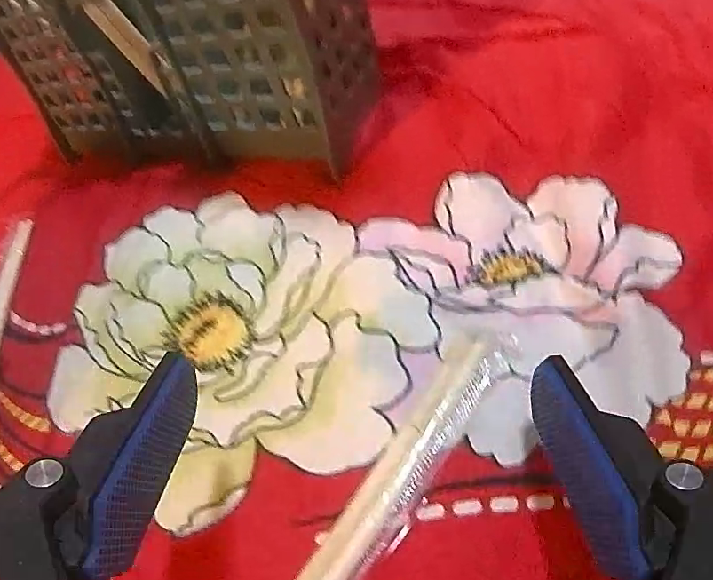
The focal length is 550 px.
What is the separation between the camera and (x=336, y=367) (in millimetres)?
158

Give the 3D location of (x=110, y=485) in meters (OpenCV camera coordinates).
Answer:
(-0.037, 0.031, 0.074)

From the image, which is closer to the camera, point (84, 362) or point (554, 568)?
point (554, 568)

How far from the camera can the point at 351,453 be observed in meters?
0.140

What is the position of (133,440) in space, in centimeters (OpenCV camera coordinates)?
(-3.8, 2.6, 8.5)

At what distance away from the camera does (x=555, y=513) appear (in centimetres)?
11.6

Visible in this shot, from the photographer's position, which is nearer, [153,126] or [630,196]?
[630,196]

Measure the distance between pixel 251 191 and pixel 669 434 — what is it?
17.3 cm

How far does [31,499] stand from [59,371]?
0.399 feet

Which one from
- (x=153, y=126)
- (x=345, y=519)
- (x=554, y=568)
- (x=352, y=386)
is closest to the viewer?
(x=554, y=568)

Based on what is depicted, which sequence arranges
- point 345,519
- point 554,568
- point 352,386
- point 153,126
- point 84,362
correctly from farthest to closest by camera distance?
1. point 153,126
2. point 84,362
3. point 352,386
4. point 345,519
5. point 554,568

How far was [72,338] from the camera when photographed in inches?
7.15

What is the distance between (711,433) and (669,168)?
100 mm

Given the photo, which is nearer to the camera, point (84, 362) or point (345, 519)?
point (345, 519)

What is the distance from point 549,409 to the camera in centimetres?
10.6

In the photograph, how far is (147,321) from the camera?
181mm

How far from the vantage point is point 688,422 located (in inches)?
4.71

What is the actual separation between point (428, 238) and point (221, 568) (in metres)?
0.120

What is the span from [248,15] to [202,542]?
0.164 m

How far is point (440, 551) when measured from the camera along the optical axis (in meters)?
0.117

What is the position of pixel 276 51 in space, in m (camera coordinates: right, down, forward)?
(-0.028, -0.082, 0.175)

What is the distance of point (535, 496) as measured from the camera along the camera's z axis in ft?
0.394

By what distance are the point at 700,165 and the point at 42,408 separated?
0.250 m
